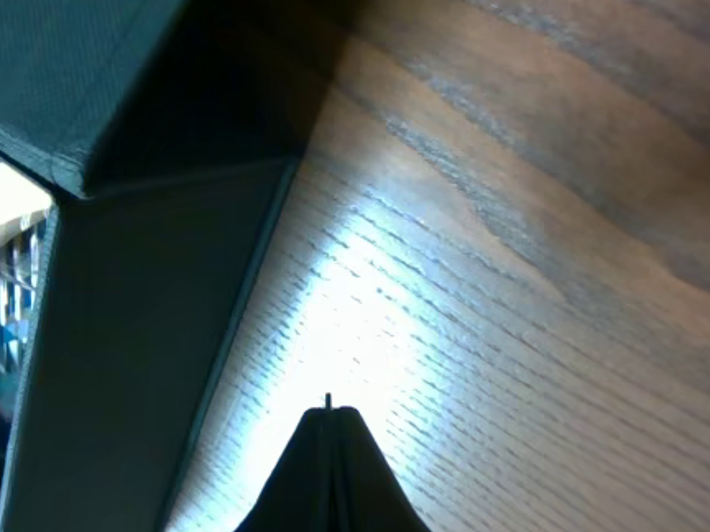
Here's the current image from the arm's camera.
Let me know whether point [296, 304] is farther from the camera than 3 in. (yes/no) Yes
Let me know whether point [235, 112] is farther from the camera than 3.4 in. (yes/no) Yes
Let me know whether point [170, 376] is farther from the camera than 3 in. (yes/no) Yes
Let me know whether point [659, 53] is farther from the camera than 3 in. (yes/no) Yes
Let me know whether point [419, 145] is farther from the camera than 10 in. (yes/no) No
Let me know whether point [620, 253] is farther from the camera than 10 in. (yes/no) No
